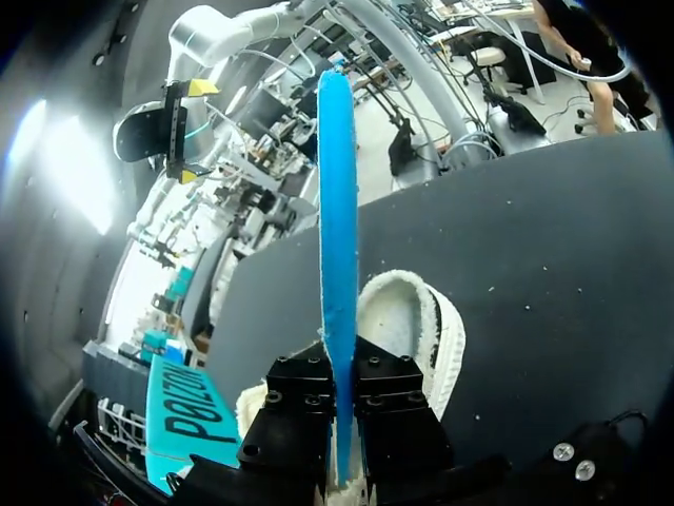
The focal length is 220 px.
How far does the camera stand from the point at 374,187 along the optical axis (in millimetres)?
1669

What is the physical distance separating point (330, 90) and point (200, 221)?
4.763 metres

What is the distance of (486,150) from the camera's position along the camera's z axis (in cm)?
72.3

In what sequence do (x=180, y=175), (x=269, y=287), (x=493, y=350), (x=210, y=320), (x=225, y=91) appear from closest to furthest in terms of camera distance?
(x=493, y=350) → (x=180, y=175) → (x=269, y=287) → (x=210, y=320) → (x=225, y=91)

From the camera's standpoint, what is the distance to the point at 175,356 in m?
0.957

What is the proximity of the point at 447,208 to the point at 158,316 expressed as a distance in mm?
5216

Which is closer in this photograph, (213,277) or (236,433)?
(236,433)

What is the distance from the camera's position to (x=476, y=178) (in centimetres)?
18.1

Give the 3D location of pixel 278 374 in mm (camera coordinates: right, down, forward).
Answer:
(-24, 43, 72)

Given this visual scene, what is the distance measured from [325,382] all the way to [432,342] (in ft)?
0.188

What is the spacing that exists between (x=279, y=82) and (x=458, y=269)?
5380mm

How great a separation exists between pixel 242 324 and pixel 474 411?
1.359 feet

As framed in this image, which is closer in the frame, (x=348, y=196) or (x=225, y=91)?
(x=348, y=196)

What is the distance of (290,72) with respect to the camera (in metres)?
3.458

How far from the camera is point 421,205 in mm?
219

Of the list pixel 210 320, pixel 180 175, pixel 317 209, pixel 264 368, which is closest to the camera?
pixel 180 175

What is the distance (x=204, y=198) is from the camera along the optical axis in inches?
115.94

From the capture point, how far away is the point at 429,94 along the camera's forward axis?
0.636m

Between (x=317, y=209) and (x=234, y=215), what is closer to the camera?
(x=317, y=209)

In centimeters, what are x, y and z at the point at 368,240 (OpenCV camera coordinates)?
(2.7, -2.2, 25.3)

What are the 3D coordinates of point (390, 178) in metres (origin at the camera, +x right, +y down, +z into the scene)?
(0.349, -0.613, 1.584)

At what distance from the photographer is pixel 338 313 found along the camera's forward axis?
0.077 metres

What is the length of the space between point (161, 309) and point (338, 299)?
4.902 meters
